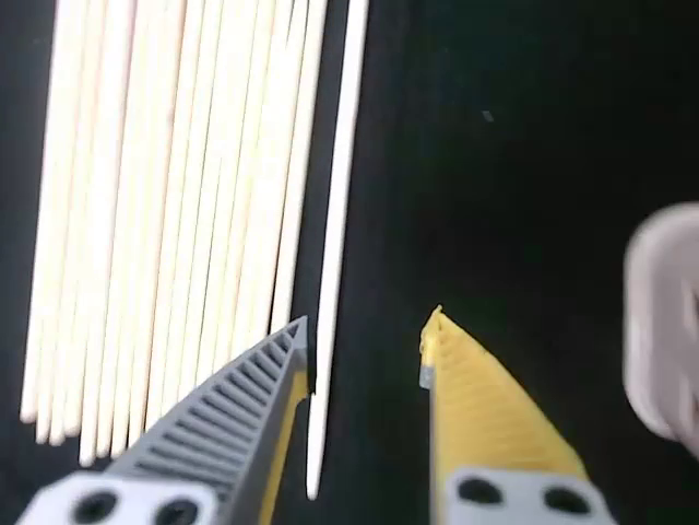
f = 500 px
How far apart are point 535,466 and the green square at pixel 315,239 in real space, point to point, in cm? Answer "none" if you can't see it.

none

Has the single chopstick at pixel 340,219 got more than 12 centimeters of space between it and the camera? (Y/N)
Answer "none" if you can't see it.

Y.

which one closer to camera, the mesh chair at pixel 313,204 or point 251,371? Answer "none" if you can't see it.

none

